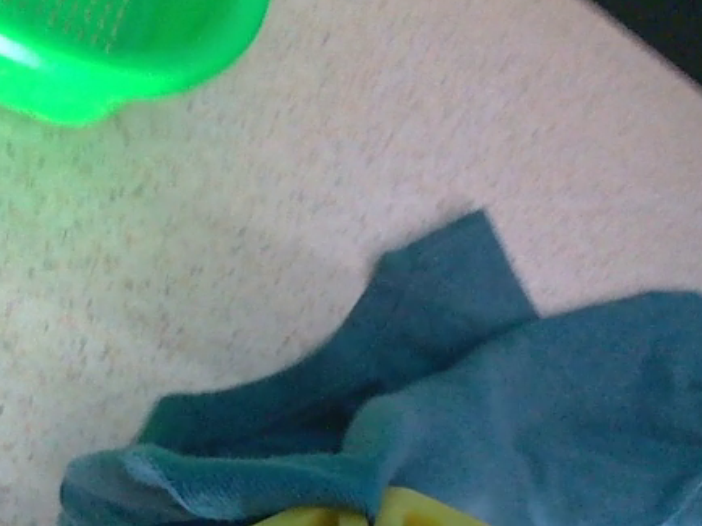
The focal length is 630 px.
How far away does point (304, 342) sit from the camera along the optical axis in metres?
0.32

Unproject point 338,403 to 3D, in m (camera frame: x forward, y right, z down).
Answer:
(0.314, -0.006, 0.071)

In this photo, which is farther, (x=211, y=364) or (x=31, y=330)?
(x=211, y=364)

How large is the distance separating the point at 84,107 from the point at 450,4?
299 mm

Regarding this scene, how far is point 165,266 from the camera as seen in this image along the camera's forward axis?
29.7 cm

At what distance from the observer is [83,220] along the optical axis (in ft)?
0.93

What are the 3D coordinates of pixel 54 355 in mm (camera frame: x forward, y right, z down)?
(261, -123, 38)

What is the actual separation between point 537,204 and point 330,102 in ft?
0.55

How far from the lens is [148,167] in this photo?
0.31 metres

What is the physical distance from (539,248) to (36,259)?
1.022 feet

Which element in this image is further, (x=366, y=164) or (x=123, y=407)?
(x=366, y=164)

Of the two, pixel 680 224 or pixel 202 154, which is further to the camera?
pixel 680 224

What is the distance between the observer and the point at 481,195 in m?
0.42

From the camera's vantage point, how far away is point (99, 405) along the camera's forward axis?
26.3 centimetres

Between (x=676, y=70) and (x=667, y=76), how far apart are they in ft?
0.07

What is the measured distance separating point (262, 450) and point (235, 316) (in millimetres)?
66

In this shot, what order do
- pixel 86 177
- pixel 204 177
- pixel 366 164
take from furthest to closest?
pixel 366 164 → pixel 204 177 → pixel 86 177

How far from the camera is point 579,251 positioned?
455 mm

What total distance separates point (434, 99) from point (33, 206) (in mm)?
260

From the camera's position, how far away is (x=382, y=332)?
13.43 inches

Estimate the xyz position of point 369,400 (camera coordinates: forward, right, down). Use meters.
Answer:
(0.321, 0.010, 0.071)

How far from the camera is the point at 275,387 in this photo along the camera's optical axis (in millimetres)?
303

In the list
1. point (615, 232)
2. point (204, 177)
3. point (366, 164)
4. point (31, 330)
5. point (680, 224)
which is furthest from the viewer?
point (680, 224)
